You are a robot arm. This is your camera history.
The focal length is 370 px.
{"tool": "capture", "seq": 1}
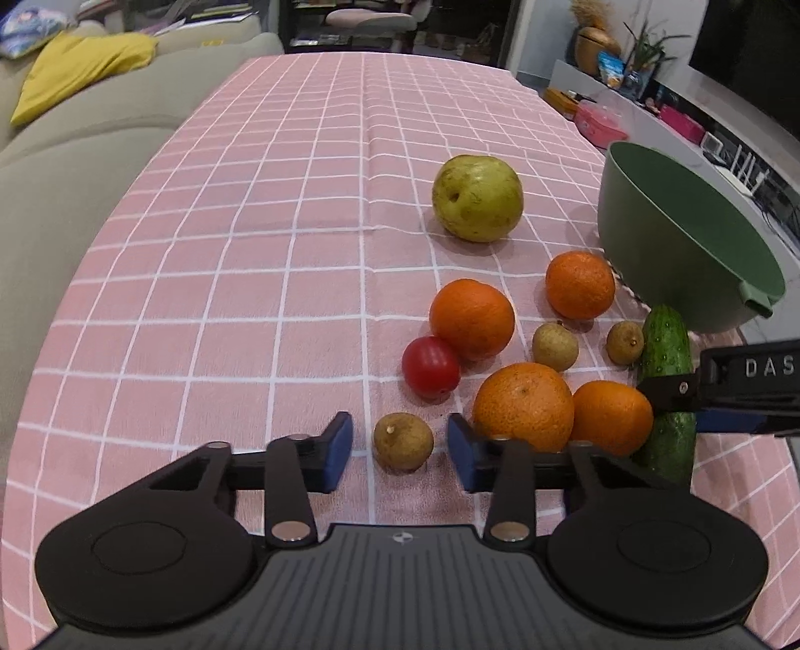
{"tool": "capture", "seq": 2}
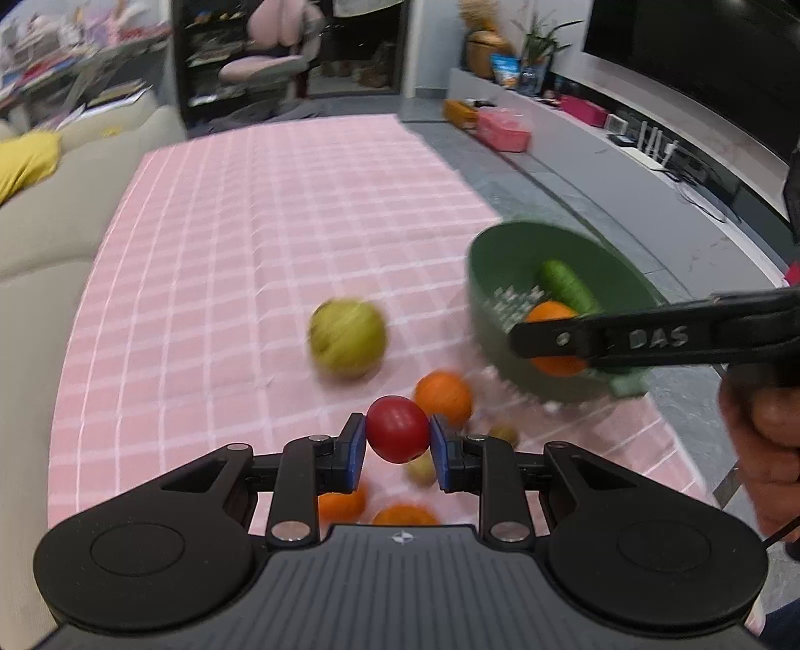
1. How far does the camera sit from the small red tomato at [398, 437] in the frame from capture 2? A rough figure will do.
14 centimeters
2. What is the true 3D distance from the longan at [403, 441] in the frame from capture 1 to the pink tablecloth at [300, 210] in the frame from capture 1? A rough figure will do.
19 centimeters
